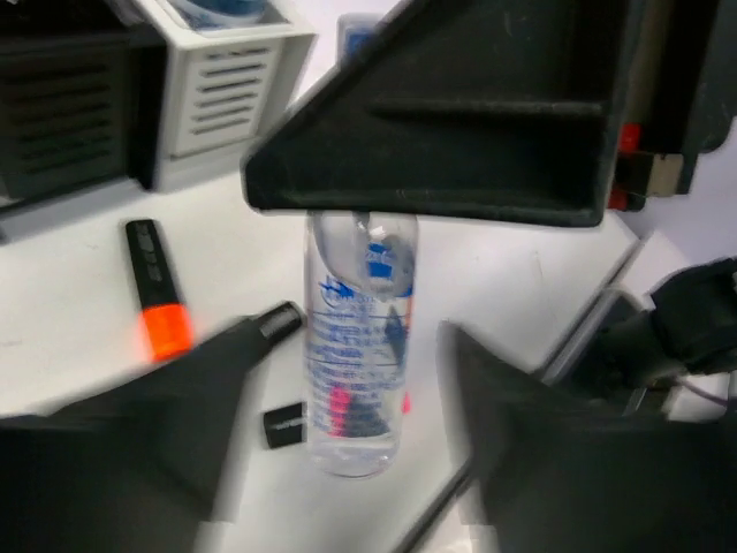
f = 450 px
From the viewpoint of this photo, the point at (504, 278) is 0.469 m away.
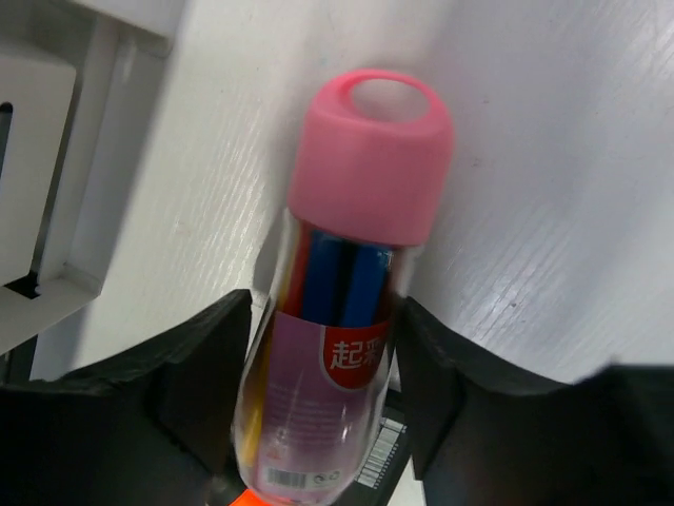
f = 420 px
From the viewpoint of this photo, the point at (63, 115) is 0.122 m away.
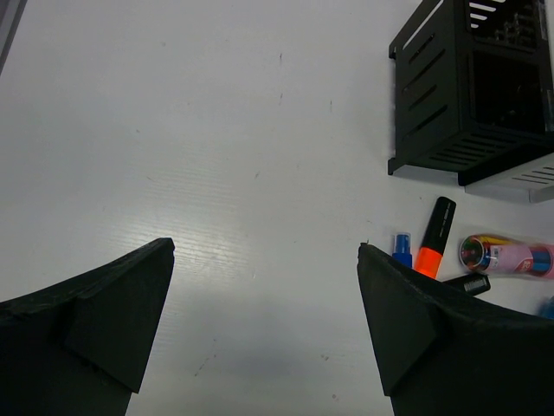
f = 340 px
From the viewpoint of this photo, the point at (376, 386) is 0.365 m away.
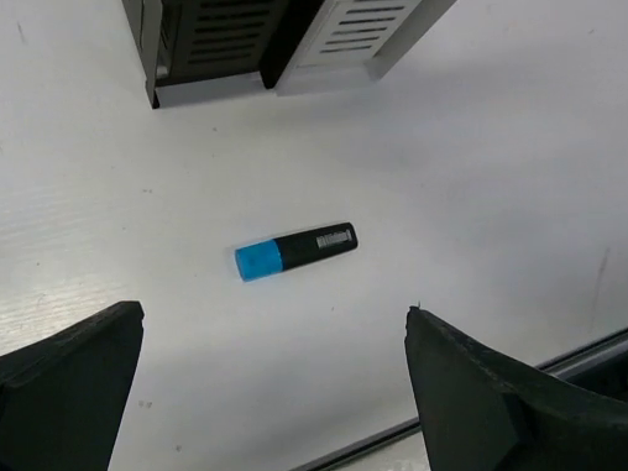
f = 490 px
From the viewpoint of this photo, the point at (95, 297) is 0.342 m away.
